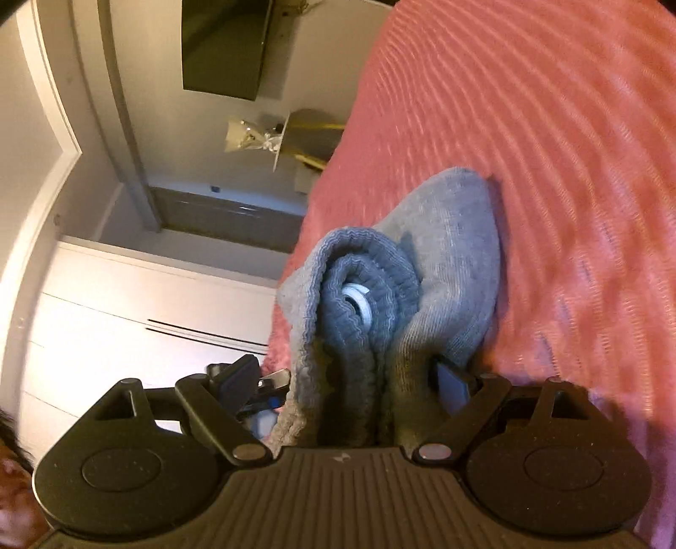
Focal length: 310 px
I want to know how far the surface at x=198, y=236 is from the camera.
~3.377 m.
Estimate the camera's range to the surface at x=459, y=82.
~0.161 m.
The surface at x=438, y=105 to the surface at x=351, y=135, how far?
~0.366 m.
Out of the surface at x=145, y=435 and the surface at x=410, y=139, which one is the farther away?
The surface at x=410, y=139.
